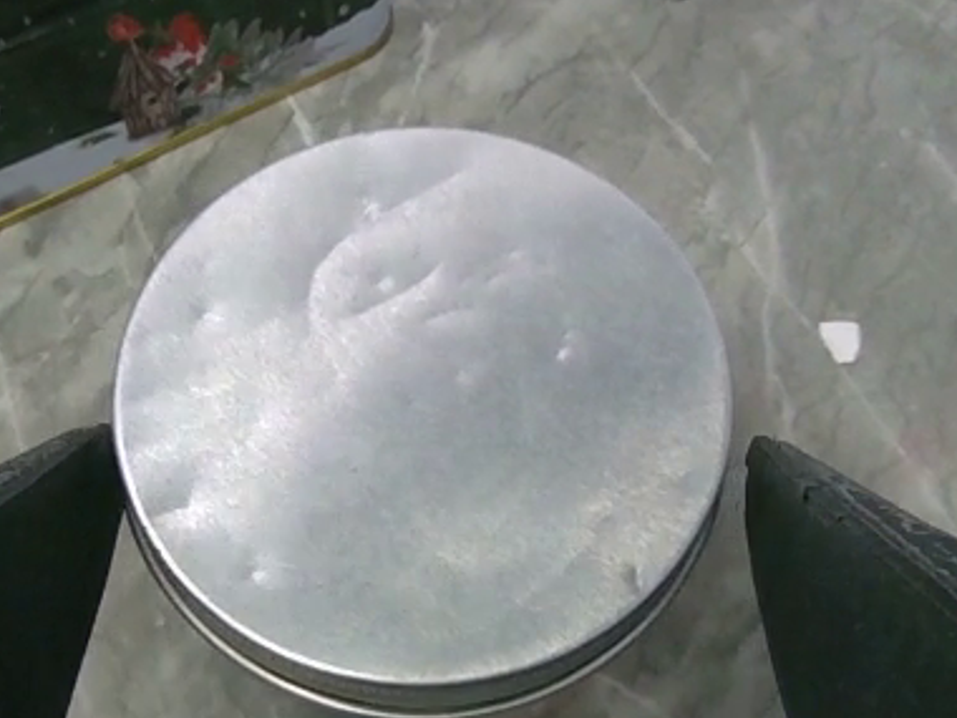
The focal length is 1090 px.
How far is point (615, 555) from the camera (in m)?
0.133
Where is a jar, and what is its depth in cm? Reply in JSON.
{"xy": [421, 404], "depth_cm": 14.1}
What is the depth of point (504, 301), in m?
0.149
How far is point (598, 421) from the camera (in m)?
0.141
